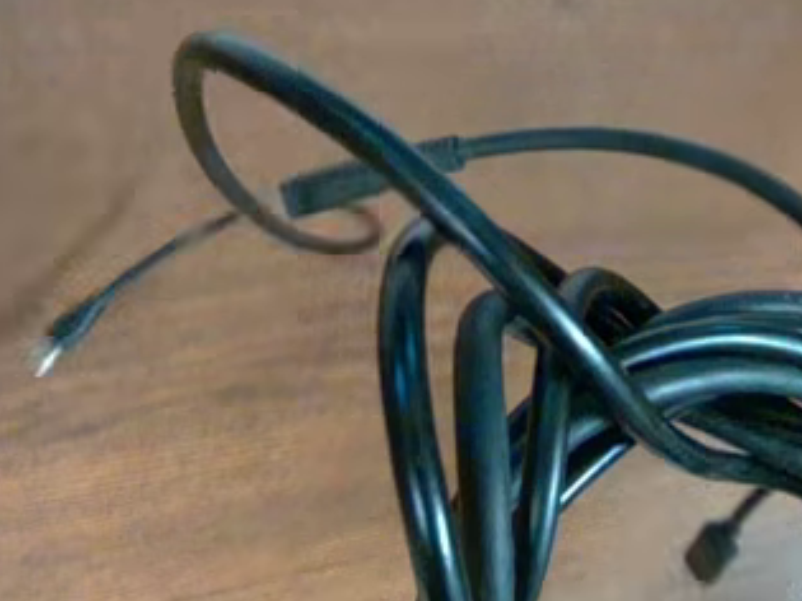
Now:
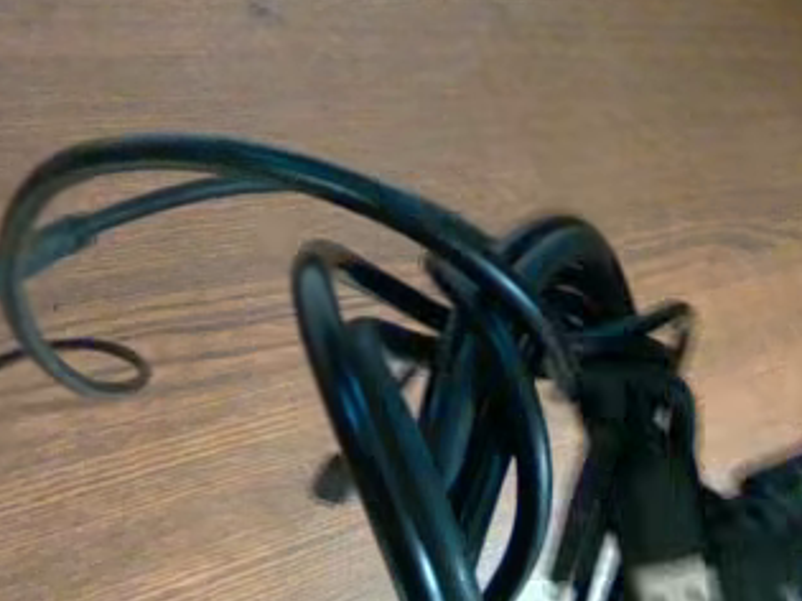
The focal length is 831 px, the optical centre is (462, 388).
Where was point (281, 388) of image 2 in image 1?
hidden
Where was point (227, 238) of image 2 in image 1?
[521, 211]
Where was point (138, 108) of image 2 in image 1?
[449, 88]
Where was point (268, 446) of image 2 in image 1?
hidden
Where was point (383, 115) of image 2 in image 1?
[674, 98]
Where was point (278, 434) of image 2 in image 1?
hidden
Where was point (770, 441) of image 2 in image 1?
out of view
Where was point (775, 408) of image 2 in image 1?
out of view
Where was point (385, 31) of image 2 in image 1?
[682, 15]
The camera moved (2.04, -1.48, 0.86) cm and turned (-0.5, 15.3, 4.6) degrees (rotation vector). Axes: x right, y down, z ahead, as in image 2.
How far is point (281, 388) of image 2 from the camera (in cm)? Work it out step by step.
In image 1: hidden, so can't triangulate
Depth by eye ~ 32.9 cm
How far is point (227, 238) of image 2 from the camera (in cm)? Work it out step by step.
In image 1: (521, 211)
Lens distortion: small
Corrected for the turn = (521, 211) rotated by (0.5, -15.3, -4.6) degrees = (282, 205)
Parallax in x = 282 - 227 = 55 px
Pixels from centre = 282 - 462 = -180 px
Depth = (focal length * move right - pixels from centre * move ahead) / parallax = (831 * 2.04 - (-180) * 0.86) / 55 = (1695.24 - (-154.8)) / 55 = 1850.04 / 55 = 33.6 cm
